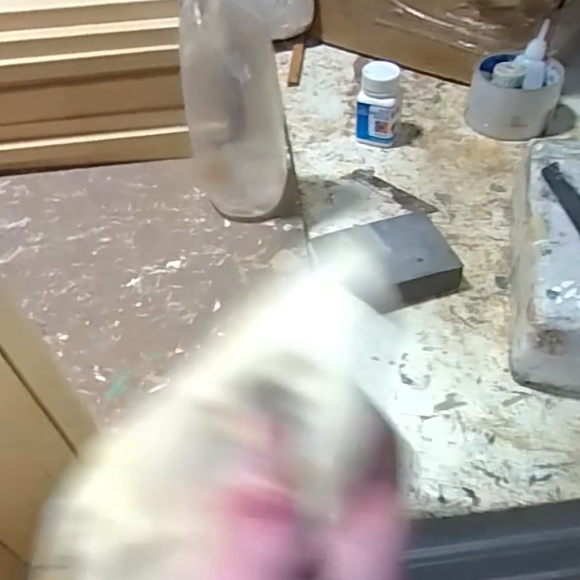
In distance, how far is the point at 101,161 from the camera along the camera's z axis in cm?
54.6

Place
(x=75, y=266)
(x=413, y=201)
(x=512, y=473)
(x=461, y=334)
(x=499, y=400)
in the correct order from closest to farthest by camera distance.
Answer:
(x=512, y=473) → (x=499, y=400) → (x=461, y=334) → (x=75, y=266) → (x=413, y=201)

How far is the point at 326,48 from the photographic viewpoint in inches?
28.51

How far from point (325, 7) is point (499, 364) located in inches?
20.50

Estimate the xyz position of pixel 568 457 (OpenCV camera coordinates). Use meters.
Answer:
(0.166, 0.099, 0.334)

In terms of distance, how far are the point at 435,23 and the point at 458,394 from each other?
0.439 metres

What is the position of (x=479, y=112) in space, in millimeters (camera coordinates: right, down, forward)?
(194, -181, 567)

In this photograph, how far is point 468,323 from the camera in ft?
1.335

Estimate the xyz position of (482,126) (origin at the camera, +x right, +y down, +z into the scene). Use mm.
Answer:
(197, -168, 569)

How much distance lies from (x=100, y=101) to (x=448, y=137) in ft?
1.124

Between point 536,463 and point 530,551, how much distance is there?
0.185 meters

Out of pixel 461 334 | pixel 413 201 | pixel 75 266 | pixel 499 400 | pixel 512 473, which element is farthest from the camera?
pixel 413 201

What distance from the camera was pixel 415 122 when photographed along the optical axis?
0.600 metres

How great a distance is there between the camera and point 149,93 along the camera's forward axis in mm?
506

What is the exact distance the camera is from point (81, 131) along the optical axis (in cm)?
52.9

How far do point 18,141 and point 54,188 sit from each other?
5.4 centimetres

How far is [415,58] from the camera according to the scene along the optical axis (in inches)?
25.68

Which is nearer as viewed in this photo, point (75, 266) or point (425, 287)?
point (425, 287)

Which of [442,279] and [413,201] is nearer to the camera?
[442,279]

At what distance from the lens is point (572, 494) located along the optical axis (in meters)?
0.320

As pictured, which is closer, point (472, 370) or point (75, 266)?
point (472, 370)

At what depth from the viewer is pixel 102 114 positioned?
521 millimetres

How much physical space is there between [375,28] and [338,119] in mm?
147
